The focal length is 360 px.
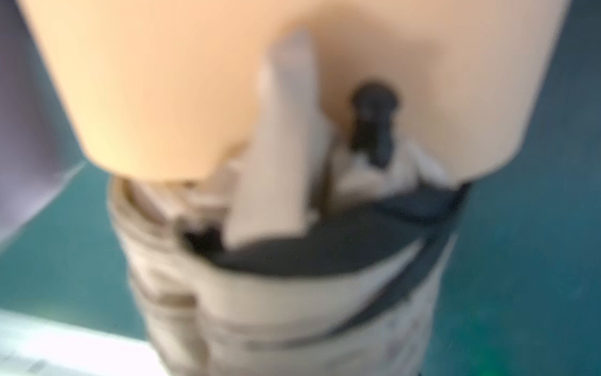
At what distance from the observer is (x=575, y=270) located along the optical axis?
132 mm

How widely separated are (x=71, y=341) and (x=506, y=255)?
23.9cm

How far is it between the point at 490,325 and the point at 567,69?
11.1 centimetres

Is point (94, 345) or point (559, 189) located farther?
point (94, 345)

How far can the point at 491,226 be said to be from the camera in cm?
12.4

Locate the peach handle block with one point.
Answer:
(295, 22)

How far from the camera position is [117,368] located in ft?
0.78

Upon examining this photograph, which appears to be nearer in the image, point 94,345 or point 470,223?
point 470,223

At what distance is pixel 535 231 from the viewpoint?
123 mm

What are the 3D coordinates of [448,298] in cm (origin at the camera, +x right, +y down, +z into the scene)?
(6.2, 4.3, 15.1)

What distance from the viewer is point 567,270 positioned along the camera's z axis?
133 mm

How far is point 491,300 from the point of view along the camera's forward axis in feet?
0.49

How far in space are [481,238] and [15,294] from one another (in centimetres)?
22.9

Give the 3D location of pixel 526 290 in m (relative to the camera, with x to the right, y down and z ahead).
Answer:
(0.090, 0.038, 0.142)

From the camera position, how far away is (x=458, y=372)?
188mm

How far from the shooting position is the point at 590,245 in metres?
0.12

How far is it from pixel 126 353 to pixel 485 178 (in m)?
0.22
